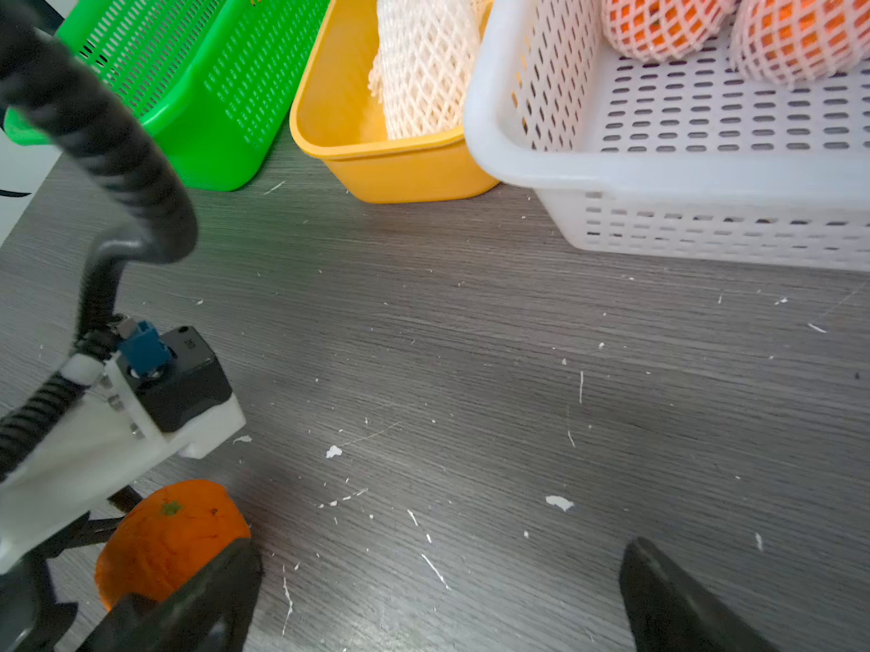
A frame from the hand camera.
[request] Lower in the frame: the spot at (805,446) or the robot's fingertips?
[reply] the robot's fingertips
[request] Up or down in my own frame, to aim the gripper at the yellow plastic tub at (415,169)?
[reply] up
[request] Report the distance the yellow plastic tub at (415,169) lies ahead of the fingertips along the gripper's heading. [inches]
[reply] 8
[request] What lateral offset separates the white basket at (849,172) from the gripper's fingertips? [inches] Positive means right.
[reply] 4
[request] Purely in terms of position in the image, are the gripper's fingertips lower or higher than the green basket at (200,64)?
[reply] lower
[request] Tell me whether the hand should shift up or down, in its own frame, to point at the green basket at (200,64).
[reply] up
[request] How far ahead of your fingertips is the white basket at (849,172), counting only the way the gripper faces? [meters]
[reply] 0.04
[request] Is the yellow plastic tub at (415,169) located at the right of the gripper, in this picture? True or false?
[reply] false
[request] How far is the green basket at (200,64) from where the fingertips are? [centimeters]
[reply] 33
